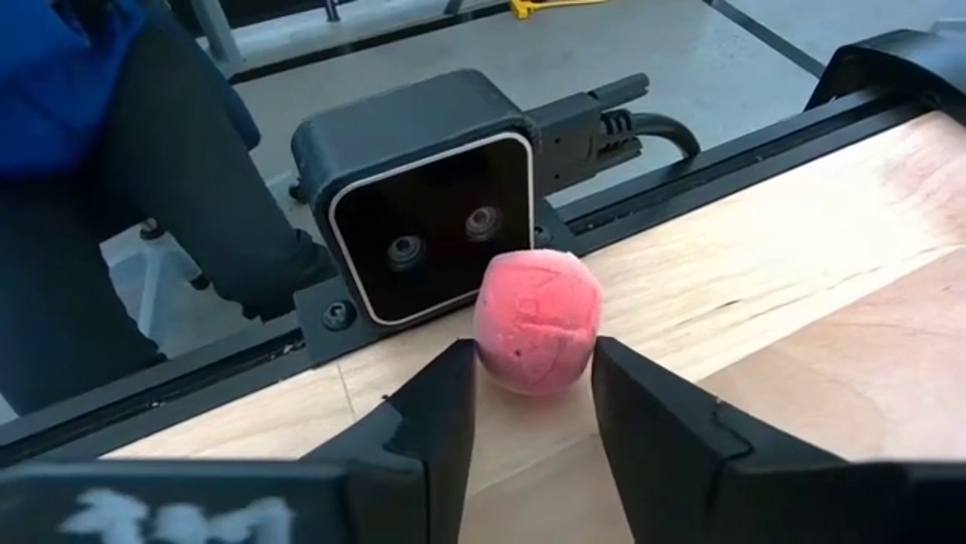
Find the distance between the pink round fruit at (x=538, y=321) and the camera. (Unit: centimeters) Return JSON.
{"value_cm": 9.5}

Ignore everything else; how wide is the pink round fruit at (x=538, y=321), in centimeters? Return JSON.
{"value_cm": 2.5}

